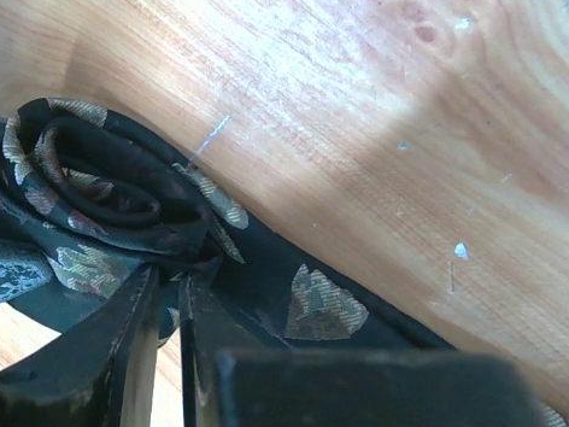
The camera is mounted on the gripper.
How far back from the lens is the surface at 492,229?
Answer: 12.7 centimeters
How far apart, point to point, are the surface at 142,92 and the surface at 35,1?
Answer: 4.6 centimeters
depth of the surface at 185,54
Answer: 13.7 centimeters
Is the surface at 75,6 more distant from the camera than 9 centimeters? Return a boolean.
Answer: true
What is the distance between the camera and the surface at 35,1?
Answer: 14.8 centimeters
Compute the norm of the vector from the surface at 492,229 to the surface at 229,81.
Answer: 7.2 centimeters
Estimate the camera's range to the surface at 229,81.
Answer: 13.6 centimeters
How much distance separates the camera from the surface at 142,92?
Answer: 14.7 centimeters
